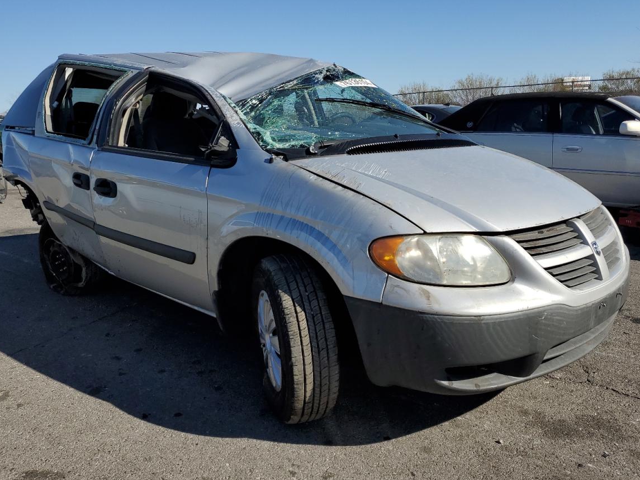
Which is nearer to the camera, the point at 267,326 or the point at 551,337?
the point at 551,337

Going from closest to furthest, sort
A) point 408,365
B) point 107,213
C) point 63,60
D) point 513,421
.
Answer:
point 408,365, point 513,421, point 107,213, point 63,60

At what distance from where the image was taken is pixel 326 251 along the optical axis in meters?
2.36

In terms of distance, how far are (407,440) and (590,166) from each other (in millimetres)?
4855

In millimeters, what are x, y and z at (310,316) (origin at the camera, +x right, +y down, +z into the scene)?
(-40, 322, 2432)

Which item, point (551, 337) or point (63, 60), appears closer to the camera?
point (551, 337)

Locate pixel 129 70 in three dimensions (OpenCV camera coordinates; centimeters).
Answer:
(-123, -110, 374)

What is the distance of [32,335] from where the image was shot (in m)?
3.91

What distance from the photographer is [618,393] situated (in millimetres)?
2883

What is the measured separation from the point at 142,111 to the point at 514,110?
484 cm

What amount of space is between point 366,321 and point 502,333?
508 mm

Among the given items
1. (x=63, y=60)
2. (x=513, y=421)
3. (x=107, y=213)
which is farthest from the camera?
(x=63, y=60)

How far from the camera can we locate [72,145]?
395 cm

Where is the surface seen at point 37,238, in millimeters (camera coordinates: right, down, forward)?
(-3448, -14, 7032)

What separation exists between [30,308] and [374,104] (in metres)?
3.03

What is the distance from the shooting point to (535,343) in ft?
7.37

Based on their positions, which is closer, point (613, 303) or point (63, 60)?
point (613, 303)

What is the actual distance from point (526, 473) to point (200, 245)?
1.82m

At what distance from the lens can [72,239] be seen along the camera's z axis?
4.15m

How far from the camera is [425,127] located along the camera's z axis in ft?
11.7

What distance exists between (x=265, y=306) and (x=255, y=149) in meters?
0.76

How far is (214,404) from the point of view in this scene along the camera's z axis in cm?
292

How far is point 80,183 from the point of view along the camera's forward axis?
3.79 m
